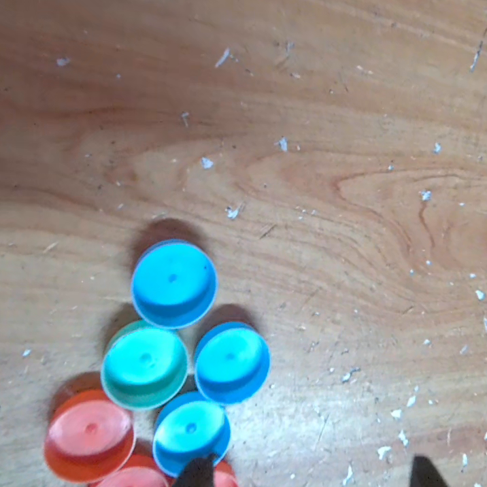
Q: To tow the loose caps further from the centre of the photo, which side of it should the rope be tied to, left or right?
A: left
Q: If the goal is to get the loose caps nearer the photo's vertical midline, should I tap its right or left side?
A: left
